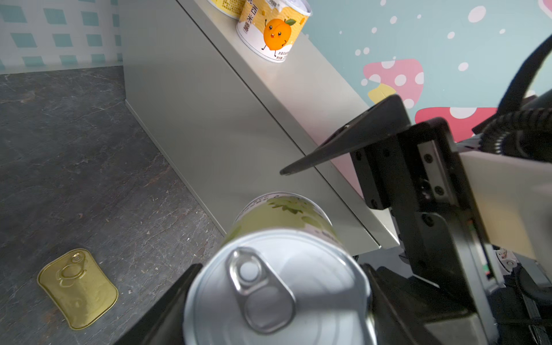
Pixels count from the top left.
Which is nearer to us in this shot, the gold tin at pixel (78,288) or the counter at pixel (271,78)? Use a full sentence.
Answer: The gold tin at pixel (78,288) and the counter at pixel (271,78) differ in depth, and the closer of them is the counter.
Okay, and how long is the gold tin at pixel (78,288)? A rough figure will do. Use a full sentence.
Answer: A ruler laid along the gold tin at pixel (78,288) would read about 10cm.
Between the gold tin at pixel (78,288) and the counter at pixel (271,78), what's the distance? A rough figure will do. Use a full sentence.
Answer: The distance from the gold tin at pixel (78,288) to the counter at pixel (271,78) is 39cm.
